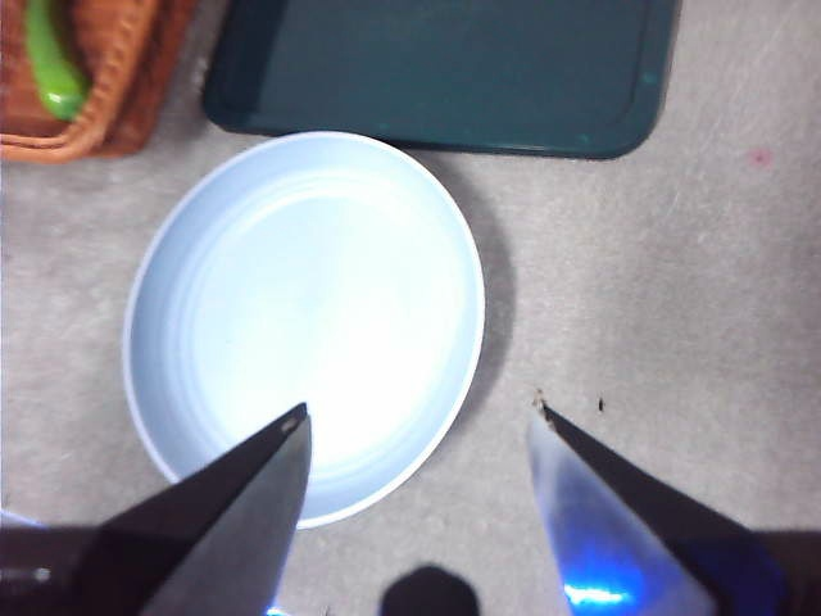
Tell me how much farther the gripper must advance to line up with the blue plate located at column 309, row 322. Use inches. Roughly is fine. Use a full sentence. Moving straight along its axis, the tool tip reaches the level of the blue plate after 7 in.
how much further does the gripper need to advance to be level with the pepper
Use inches. Roughly is fine. Use a full sentence. The remaining forward travel before the fingers are even with the pepper is 11 in.
L/R offset to the blue plate from the tips in inches? Roughly is fine. Use a full sentence. Seen from the wrist camera, the blue plate is offset from the fingertips by 2 in to the left.
The gripper must shift which way to line up with the pepper, left or right? Use a full sentence. To center on the pepper, the arm must translate left.
In its own camera frame, must the tool tip rise or drop to point straight at the pepper? Use a full sentence. In this camera frame, the fingers aim at the pepper once they move up.
